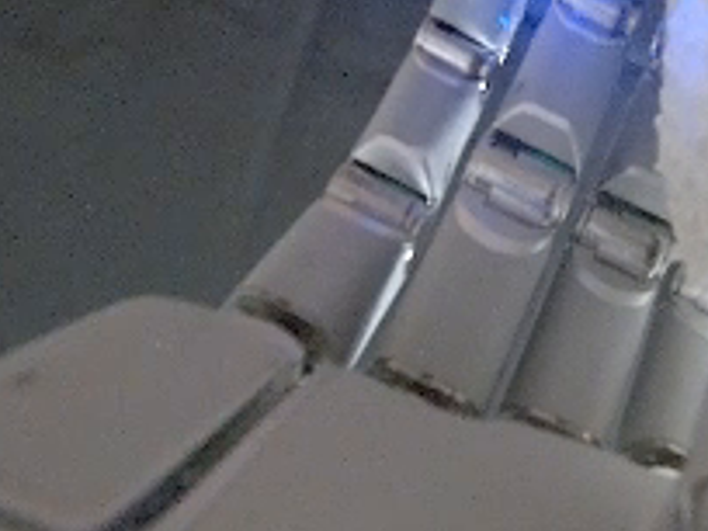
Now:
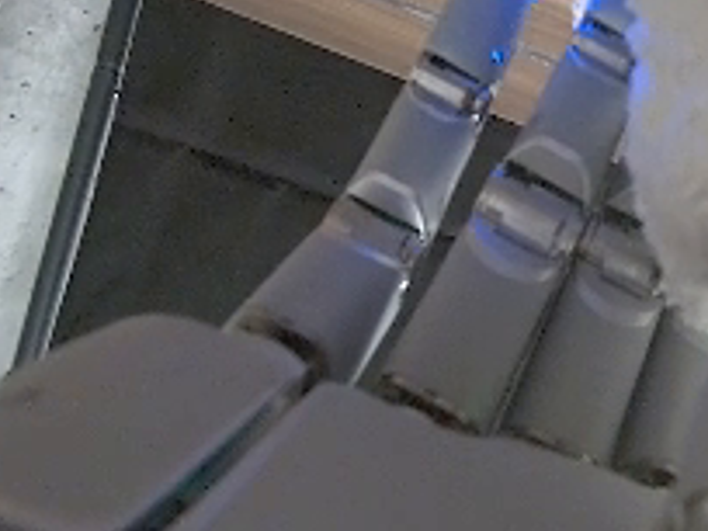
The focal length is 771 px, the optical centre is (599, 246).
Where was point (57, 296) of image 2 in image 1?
out of view
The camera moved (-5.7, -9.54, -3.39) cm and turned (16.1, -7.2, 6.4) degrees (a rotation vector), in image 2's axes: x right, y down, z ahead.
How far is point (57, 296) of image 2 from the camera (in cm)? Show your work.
Match in image 1: out of view, so can't triangulate
Estimated depth ≈ 61.4 cm
